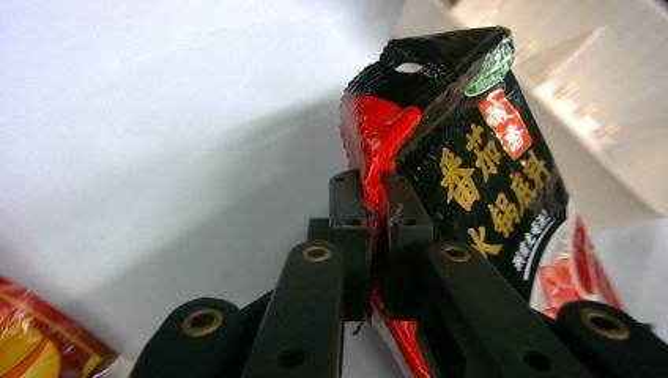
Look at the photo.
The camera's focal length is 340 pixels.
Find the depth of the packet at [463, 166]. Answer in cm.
12.3 centimetres.
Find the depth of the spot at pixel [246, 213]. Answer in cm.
15.9 centimetres.
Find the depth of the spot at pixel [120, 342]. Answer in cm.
12.0 centimetres.
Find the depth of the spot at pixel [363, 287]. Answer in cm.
7.7 centimetres.
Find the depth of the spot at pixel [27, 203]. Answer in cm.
12.9 centimetres.
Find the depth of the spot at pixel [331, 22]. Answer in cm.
24.4 centimetres.
